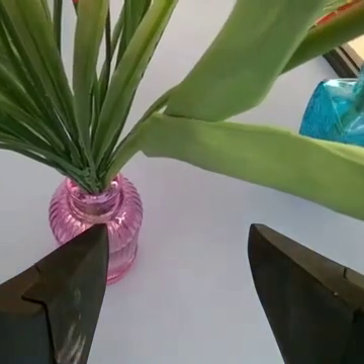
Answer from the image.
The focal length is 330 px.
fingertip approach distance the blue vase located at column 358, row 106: 185 mm
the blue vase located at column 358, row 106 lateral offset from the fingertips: 165 mm to the right
